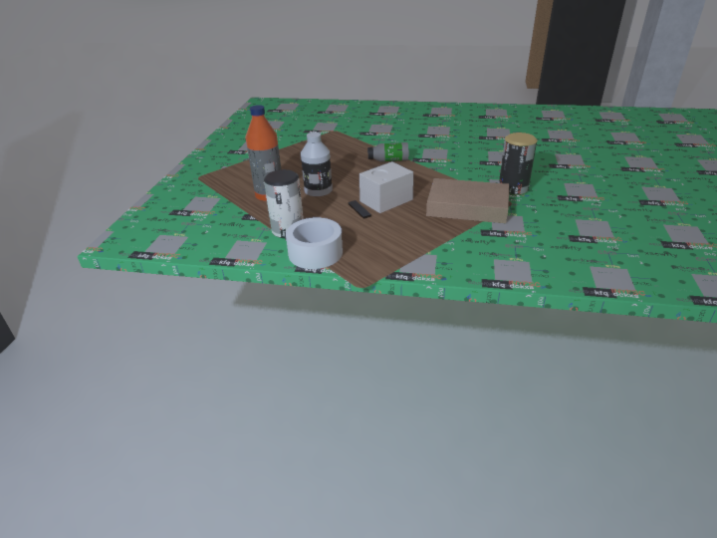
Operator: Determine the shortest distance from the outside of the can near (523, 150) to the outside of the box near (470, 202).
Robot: 0.015 meters
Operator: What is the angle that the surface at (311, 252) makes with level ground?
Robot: 90°
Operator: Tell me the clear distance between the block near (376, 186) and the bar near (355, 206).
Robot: 0.011 meters
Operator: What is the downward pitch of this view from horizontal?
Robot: 36°
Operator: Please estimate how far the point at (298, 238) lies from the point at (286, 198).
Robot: 0.078 meters
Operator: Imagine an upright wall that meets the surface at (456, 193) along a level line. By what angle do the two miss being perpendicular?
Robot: 0°
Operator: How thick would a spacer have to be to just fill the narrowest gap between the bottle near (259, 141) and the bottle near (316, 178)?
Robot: 0.046 meters
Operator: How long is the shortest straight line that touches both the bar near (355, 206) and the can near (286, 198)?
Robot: 0.122 meters
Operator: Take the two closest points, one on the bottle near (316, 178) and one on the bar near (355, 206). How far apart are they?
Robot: 0.070 meters
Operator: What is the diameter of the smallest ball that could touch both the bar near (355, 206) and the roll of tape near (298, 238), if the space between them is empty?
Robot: 0.103 meters
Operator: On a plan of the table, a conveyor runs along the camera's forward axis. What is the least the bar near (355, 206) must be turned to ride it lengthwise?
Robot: 26°
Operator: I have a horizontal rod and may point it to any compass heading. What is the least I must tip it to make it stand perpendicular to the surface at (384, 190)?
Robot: 0°
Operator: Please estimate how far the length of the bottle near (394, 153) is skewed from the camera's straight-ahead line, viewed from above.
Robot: 89°
